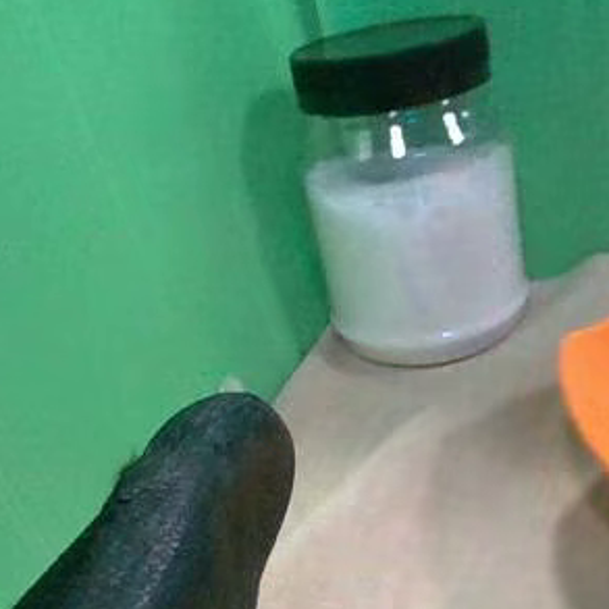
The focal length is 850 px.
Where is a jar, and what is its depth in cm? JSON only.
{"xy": [408, 169], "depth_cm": 39.3}
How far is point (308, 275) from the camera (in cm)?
45.8
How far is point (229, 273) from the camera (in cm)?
39.5
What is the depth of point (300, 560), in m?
0.324
